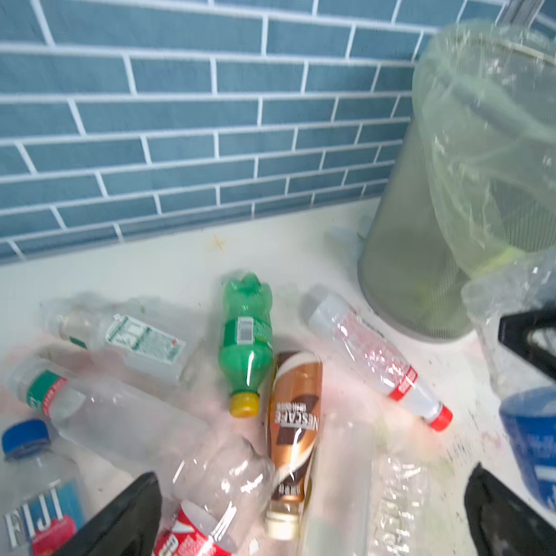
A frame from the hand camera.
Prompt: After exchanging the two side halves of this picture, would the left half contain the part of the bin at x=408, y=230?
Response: yes

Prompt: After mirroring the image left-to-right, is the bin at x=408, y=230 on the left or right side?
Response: left

